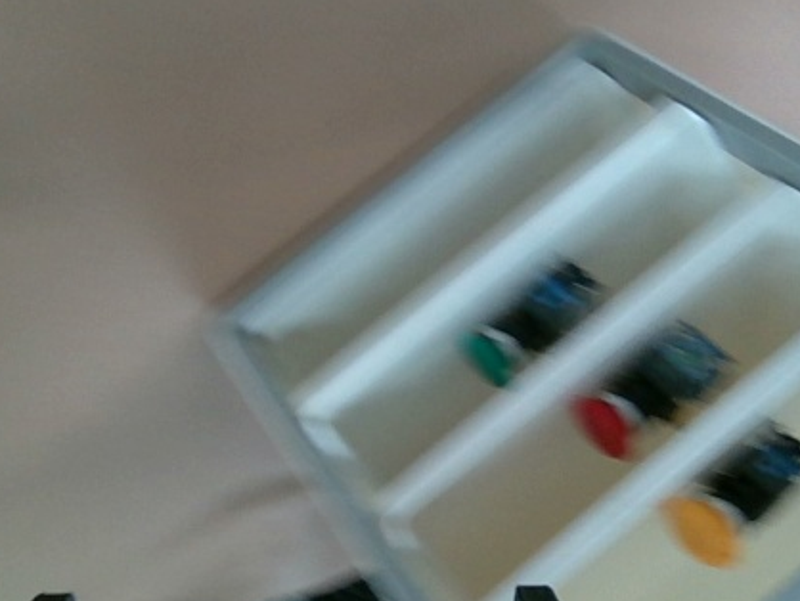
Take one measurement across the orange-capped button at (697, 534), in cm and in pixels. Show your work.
True size ≈ 2.9 cm
Edges: (684, 550), (720, 506)
Size in the image = √((720 - 684)² + (550 - 506)²) = 57 px
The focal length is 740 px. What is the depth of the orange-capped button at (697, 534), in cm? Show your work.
Distance from the camera = focal length × true size / size in the image = 740 × 2.9 / 57 = 37.6 cm
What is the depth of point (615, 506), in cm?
33.1
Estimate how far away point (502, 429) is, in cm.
35.0
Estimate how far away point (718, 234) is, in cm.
35.1
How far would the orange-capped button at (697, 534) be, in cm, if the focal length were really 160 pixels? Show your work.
Distance from the camera = focal length × true size / size in the image = 160 × 2.9 / 57 = 8.1 cm
